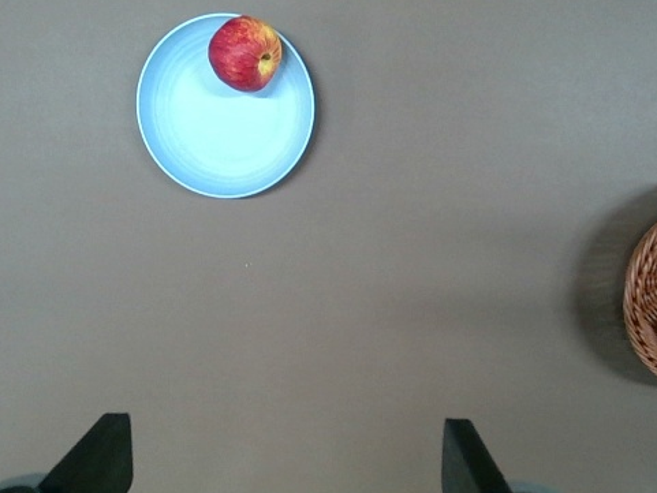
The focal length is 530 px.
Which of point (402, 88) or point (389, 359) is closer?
point (402, 88)

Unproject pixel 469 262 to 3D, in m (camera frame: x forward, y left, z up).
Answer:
(0.630, -0.166, -0.019)

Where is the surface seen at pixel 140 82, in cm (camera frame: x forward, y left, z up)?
(58.0, 20.8, 18.1)

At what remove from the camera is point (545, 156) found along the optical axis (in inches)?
23.85

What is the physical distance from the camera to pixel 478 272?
2.071ft

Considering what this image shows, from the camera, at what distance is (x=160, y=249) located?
63.8 cm

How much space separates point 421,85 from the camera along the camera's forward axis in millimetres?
596

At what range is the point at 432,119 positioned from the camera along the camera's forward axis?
1.976ft

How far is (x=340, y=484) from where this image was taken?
0.685 meters

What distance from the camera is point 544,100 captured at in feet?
1.952

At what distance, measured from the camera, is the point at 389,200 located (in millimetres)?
620

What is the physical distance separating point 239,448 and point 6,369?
318 millimetres

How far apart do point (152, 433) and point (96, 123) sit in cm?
39.5

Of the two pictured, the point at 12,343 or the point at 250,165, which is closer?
the point at 250,165

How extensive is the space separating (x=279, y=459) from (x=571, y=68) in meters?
0.586

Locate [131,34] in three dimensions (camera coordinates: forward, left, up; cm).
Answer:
(59.5, 22.3, 24.0)

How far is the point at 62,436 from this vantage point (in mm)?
685

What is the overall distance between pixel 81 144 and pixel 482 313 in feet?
1.702

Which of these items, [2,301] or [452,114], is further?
[2,301]

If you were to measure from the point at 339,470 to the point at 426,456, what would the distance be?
0.373 ft

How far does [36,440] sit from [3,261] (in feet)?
0.794
